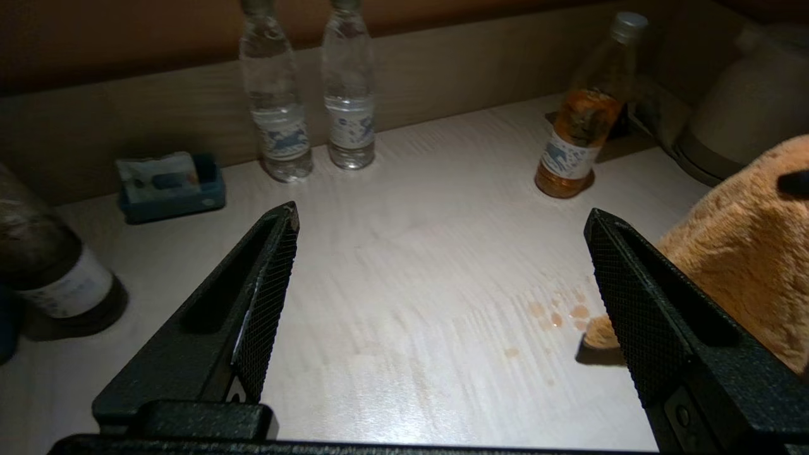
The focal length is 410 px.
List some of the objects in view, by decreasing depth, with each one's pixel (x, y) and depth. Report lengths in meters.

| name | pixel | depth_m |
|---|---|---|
| electric kettle | [760, 102] | 0.509 |
| clear plastic water bottle | [347, 69] | 0.482 |
| bottle with orange liquid | [598, 93] | 0.458 |
| clear plastic water bottle | [268, 66] | 0.455 |
| dark brown bottle | [67, 292] | 0.373 |
| orange towel | [745, 243] | 0.268 |

